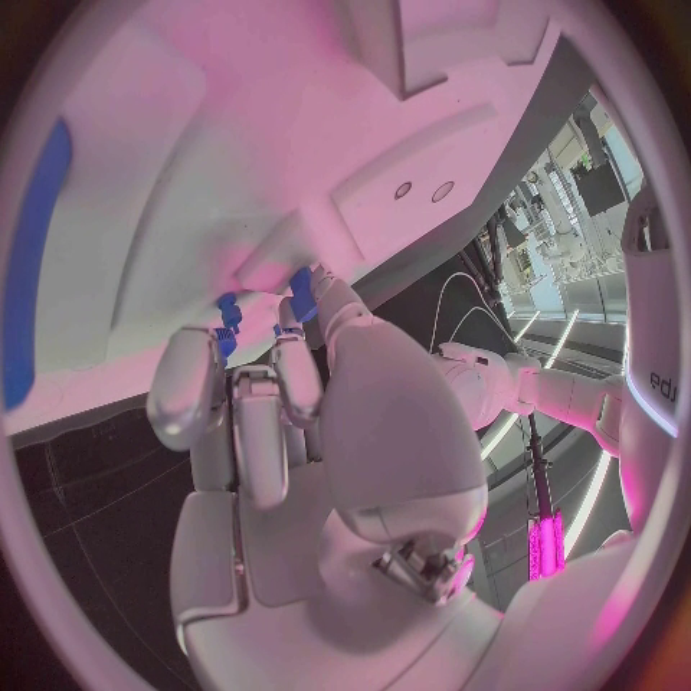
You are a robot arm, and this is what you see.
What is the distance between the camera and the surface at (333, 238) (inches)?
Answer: around 4.9in
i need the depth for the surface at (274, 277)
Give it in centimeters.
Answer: around 11.9cm
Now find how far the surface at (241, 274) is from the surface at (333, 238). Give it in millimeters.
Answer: around 63mm
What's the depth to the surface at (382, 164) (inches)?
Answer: around 3.2in
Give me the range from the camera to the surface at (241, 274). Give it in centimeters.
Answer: around 10.2cm
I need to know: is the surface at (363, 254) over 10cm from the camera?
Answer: yes
